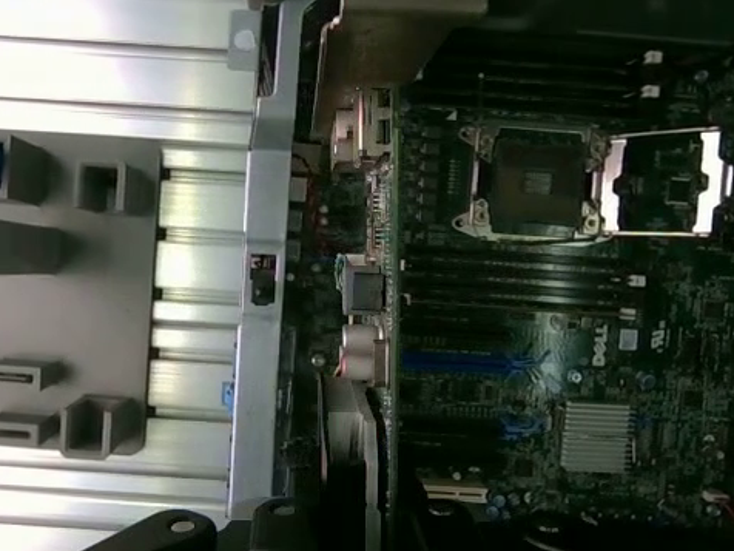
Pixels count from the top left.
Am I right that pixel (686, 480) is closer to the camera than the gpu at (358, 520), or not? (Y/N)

N

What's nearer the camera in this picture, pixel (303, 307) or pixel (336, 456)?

Pixel (336, 456)

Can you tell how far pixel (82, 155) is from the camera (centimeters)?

38.5 cm

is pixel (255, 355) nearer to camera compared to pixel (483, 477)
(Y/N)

Y

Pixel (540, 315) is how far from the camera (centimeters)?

39.5 cm

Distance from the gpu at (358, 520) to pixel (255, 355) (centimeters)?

11.9 cm

